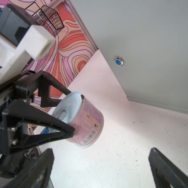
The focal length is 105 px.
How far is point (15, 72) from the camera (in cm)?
13.9
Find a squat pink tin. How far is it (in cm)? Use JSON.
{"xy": [86, 121], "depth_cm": 16.2}
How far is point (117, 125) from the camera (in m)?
0.360
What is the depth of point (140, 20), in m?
0.161
